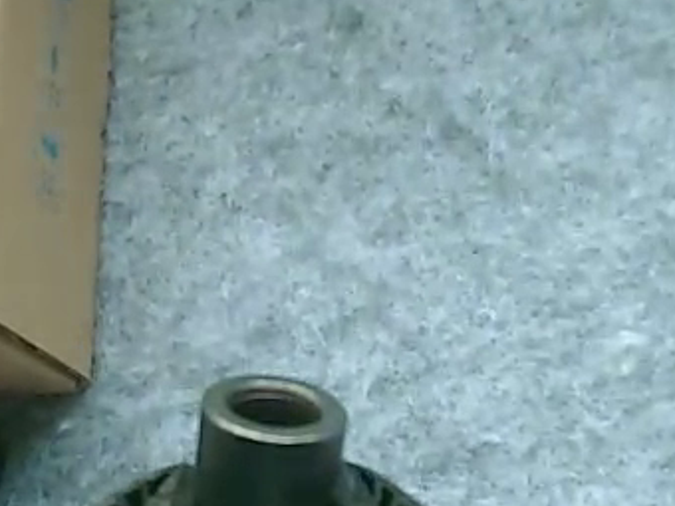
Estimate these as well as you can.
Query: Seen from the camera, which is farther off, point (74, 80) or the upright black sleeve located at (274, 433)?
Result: point (74, 80)
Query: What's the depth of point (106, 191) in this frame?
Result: approx. 22.2 centimeters
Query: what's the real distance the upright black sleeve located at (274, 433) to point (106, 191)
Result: approx. 13.7 centimeters
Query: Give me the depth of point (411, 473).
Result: approx. 17.6 centimeters
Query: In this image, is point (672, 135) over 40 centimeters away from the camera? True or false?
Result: false
